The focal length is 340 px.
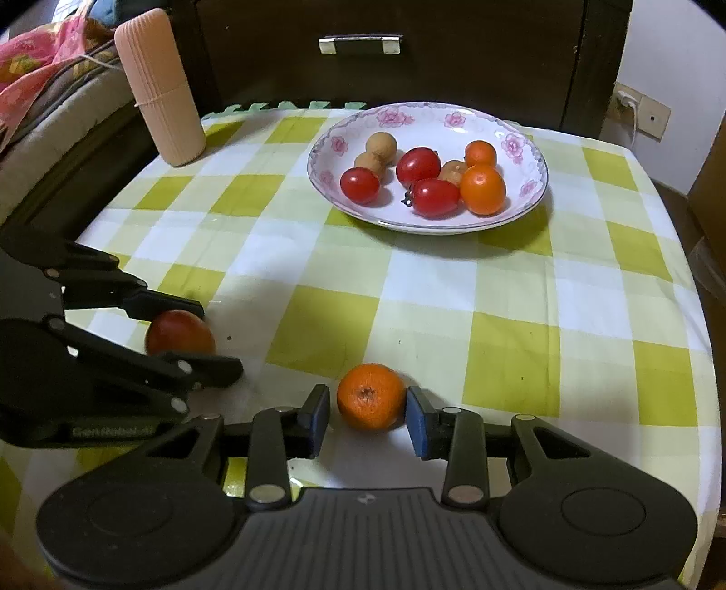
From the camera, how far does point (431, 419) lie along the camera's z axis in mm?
103

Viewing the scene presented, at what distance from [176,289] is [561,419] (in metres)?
0.267

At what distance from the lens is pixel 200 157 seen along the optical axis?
1.059ft

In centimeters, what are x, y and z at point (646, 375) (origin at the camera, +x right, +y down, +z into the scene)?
(17.6, 3.7, 15.5)

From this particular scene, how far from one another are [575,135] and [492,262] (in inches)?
9.38

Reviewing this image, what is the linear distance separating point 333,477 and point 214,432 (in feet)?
0.303

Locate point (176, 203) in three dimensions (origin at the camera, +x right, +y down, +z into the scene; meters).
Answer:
(-0.186, -0.110, 0.281)

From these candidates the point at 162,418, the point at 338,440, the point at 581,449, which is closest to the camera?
the point at 581,449

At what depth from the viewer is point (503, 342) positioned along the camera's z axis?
0.182m

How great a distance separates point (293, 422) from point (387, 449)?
0.242ft

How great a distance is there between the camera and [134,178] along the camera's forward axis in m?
0.321

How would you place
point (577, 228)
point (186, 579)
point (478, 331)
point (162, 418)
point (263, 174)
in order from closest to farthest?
point (186, 579)
point (162, 418)
point (478, 331)
point (577, 228)
point (263, 174)

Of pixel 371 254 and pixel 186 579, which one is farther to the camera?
pixel 371 254

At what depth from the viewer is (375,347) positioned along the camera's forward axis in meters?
0.190

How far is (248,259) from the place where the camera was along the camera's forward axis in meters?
0.233

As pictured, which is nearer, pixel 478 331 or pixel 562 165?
pixel 478 331

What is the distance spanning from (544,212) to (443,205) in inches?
3.60

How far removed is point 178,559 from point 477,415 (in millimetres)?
85

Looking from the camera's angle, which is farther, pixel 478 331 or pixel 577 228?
pixel 577 228

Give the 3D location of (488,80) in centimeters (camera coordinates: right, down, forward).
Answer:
(12.9, -25.0, 27.9)

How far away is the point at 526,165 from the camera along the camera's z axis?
0.751 ft

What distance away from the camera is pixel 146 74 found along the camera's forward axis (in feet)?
0.688

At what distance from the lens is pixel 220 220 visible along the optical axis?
0.850 ft
